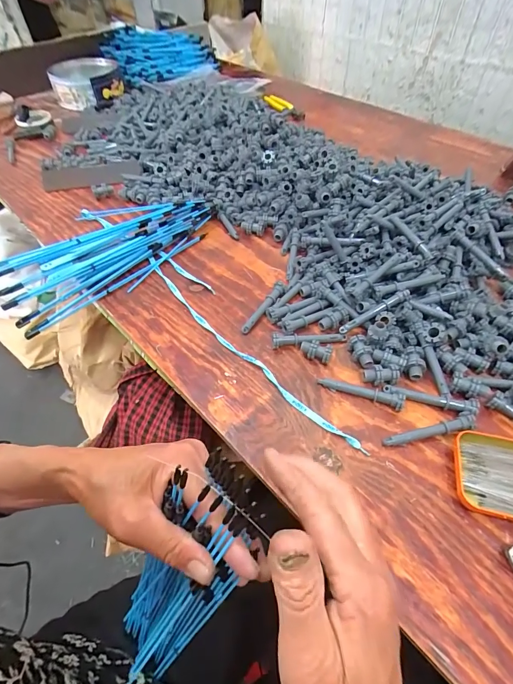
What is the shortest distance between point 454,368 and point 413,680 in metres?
0.85

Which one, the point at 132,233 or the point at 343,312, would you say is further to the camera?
the point at 132,233

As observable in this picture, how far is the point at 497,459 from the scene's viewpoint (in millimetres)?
358

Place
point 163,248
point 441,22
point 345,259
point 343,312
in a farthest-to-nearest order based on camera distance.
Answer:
point 441,22
point 163,248
point 345,259
point 343,312

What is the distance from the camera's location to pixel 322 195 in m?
0.58

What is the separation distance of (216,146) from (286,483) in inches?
27.62

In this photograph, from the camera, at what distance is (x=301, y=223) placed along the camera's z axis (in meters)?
0.60

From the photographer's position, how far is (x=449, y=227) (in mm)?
544

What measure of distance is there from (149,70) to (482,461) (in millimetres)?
1525

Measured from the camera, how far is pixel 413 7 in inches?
68.97

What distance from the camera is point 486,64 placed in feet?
5.20

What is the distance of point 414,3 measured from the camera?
67.88 inches

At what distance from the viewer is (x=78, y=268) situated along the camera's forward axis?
51.8cm

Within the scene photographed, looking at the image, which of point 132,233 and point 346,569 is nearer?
point 346,569

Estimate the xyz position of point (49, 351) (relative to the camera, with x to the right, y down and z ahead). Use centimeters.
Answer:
(-79.3, 3.5, 136.2)

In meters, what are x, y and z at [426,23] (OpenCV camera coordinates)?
(0.794, -1.481, 1.658)

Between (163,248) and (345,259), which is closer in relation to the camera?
(345,259)

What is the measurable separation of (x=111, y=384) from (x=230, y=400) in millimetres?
581

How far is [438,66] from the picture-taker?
5.649ft

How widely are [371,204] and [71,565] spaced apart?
1.17 m

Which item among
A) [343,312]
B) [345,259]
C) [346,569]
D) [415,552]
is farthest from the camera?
[345,259]

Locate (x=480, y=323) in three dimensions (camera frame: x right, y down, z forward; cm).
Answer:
(28.2, -2.3, 44.9)

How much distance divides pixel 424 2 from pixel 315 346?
7.032ft
